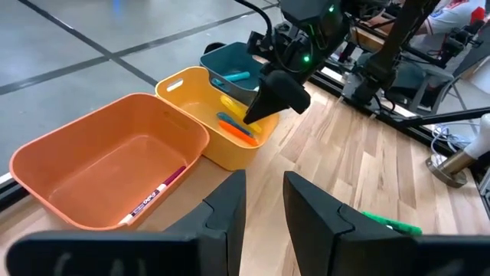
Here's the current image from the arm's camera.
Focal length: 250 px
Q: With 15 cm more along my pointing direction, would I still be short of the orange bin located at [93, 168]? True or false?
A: true
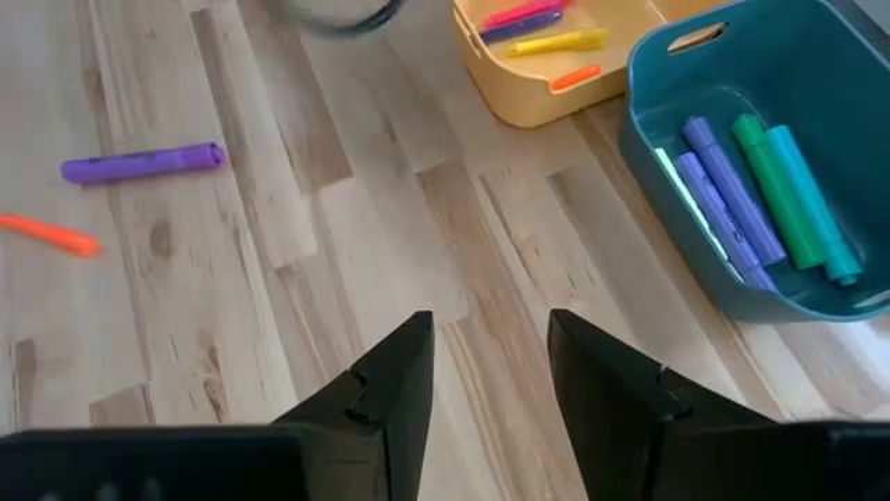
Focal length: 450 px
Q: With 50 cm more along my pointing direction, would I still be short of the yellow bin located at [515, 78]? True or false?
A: false
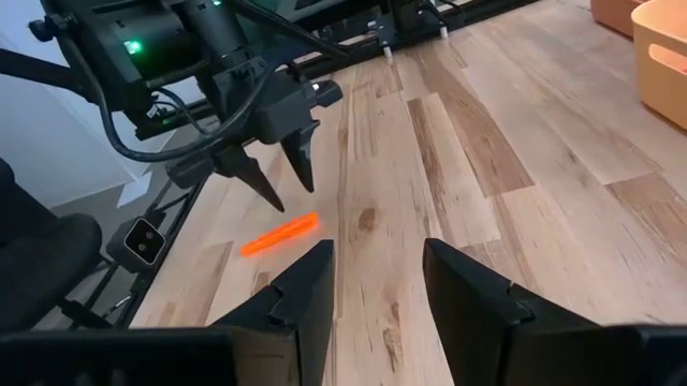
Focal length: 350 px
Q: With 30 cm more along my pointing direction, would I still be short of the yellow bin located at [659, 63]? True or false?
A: false
